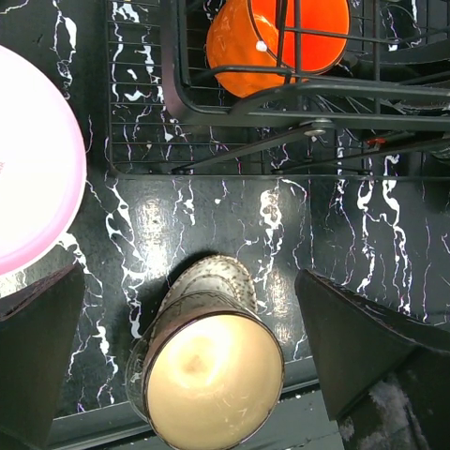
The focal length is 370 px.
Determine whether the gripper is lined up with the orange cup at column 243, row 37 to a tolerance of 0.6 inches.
No
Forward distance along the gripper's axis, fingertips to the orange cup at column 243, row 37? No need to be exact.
8 inches
